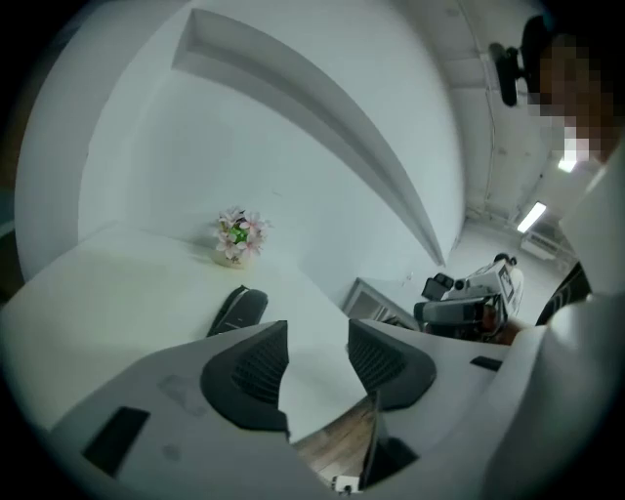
depth check: pixel (309, 373) vs pixel (413, 223), which is farther
Pixel (413, 223)
Distance of pixel (187, 189) relative to pixel (358, 339)?
Around 59.7 cm
What's the distance to pixel (371, 226) from the camera position?
Around 95.5 cm
Depth-wise, pixel (358, 339) or pixel (354, 237): which comes first?
Pixel (358, 339)
Could you estimate how far pixel (304, 334) is from the camera?
Around 31.5 cm
